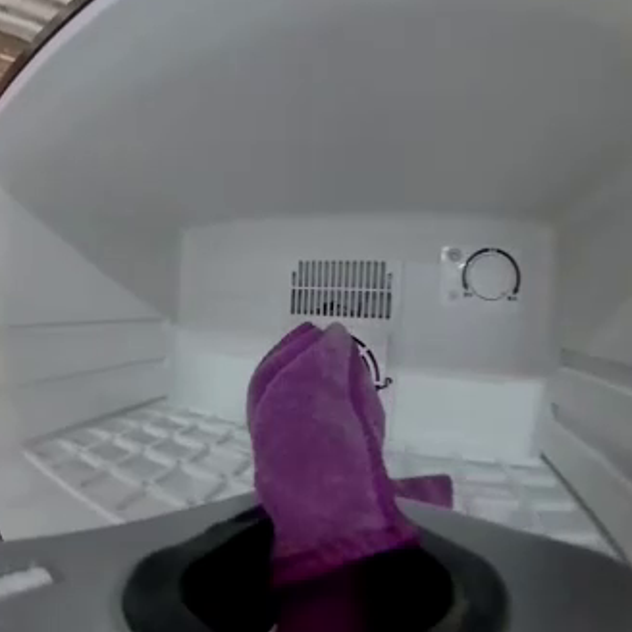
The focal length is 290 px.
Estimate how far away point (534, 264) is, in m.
0.18
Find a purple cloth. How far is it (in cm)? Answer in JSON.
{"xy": [326, 492], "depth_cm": 8.1}
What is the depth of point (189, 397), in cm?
28.9
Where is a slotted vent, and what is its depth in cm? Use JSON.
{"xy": [326, 289], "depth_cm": 23.6}
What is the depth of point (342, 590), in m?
0.07
